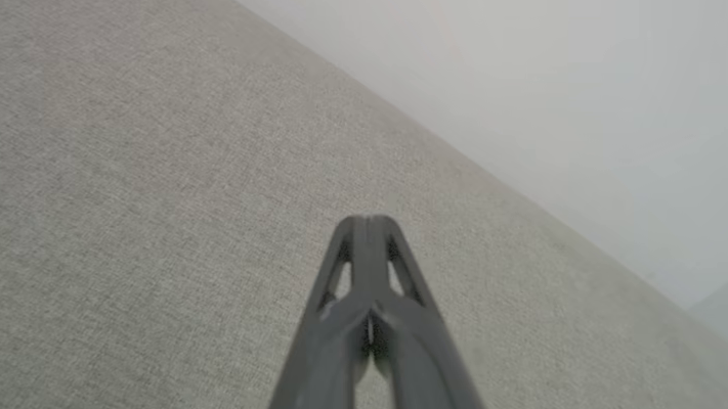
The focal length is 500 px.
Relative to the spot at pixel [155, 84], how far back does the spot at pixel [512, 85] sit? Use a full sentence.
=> The extra depth of the spot at pixel [512, 85] over the spot at pixel [155, 84] is 35.4 centimetres.
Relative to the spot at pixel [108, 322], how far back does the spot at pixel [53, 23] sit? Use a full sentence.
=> The extra depth of the spot at pixel [53, 23] over the spot at pixel [108, 322] is 8.7 centimetres.
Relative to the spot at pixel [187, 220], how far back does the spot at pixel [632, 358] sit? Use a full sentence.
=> The extra depth of the spot at pixel [632, 358] over the spot at pixel [187, 220] is 12.8 centimetres.
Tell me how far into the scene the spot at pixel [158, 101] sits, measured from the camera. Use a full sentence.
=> From the lens, the spot at pixel [158, 101] is about 28.2 centimetres away.
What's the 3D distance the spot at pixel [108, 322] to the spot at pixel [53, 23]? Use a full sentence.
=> The spot at pixel [108, 322] and the spot at pixel [53, 23] are 19.3 centimetres apart.
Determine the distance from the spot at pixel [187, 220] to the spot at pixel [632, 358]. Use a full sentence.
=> The 3D distance between the spot at pixel [187, 220] and the spot at pixel [632, 358] comes to 31.9 centimetres.
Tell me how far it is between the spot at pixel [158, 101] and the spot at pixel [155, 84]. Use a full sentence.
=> The spot at pixel [155, 84] lies at a distance from the spot at pixel [158, 101] of about 1.7 centimetres.
